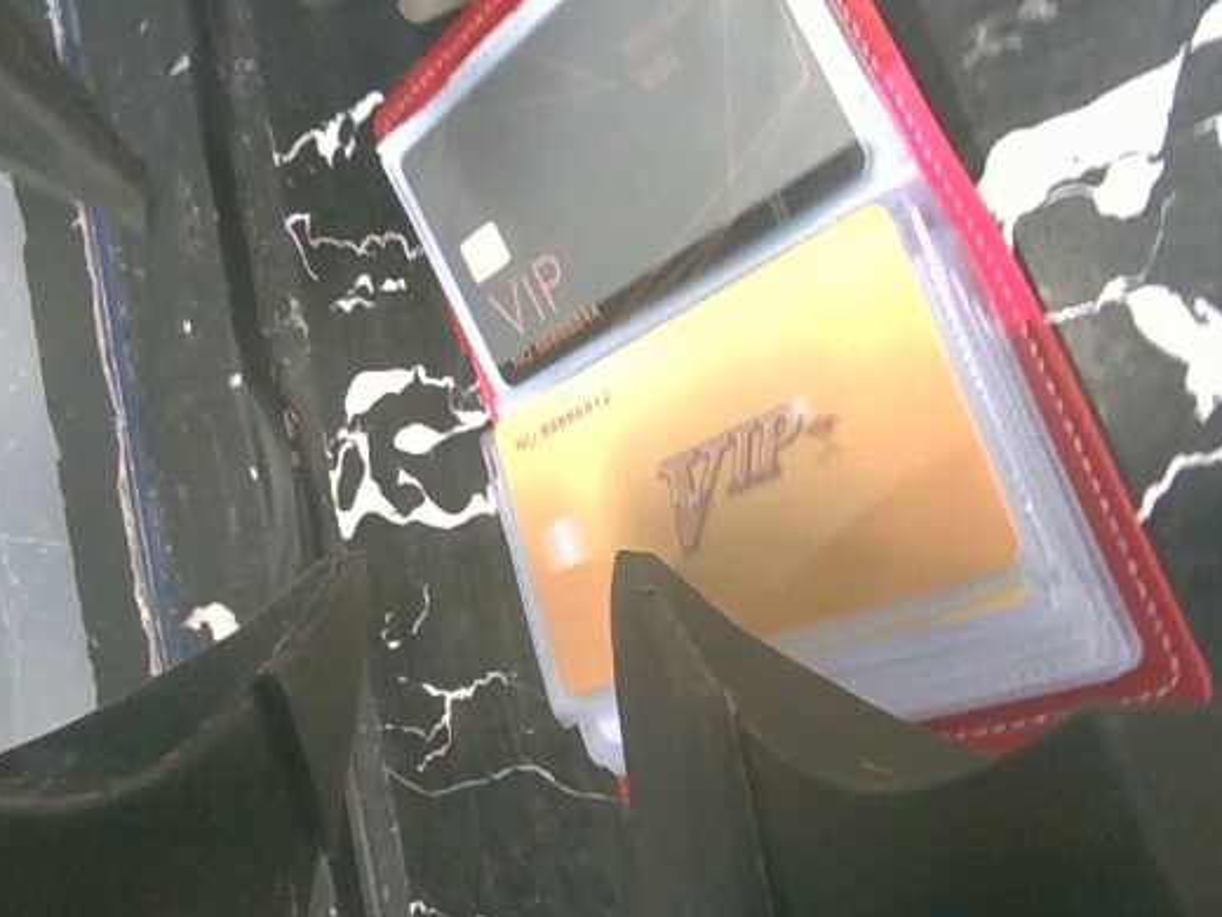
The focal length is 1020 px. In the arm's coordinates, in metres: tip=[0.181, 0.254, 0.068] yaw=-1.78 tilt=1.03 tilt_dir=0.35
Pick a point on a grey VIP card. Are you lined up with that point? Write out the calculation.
Grey VIP card: at (647, 132)
Spot straight below the gripper: (689, 529)
Gap right in the image: about 0.003 m
Gap up in the image: about 0.070 m
Image right, in the arm's axes = (cos(yaw), sin(yaw)) = (cos(-1.78), sin(-1.78)) = (-0.208, -0.978)
Image up, in the arm's axes = (-sin(yaw), cos(yaw)) = (0.978, -0.208)
Move = gap right * image right + gap up * image up = 0.003 * (-0.208, -0.978) + 0.070 * (0.978, -0.208) = (0.068, -0.017) m
Goal = tip + move = (0.181, 0.254) + (0.068, -0.017) = (0.249, 0.237) m
Distance to move = sqrt(0.068^2 + (-0.017)^2) = 0.070 m
Lined up (within 0.02 m)? 0.070 >= 0.02, so no
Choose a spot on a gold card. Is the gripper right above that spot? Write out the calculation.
Gold card: at (757, 450)
Spot straight below the gripper: (689, 529)
Gap right in the image: about 0.025 m
Gap up in the image: about 0.017 m
Image right, in the arm's axes = (cos(yaw), sin(yaw)) = (cos(-1.78), sin(-1.78)) = (-0.208, -0.978)
Image up, in the arm's axes = (-sin(yaw), cos(yaw)) = (0.978, -0.208)
Move = gap right * image right + gap up * image up = 0.025 * (-0.208, -0.978) + 0.017 * (0.978, -0.208) = (0.011, -0.028) m
Goal = tip + move = (0.181, 0.254) + (0.011, -0.028) = (0.192, 0.226) m
Distance to move = sqrt(0.011^2 + (-0.028)^2) = 0.030 m
Lined up (within 0.02 m)? 0.030 >= 0.02, so no
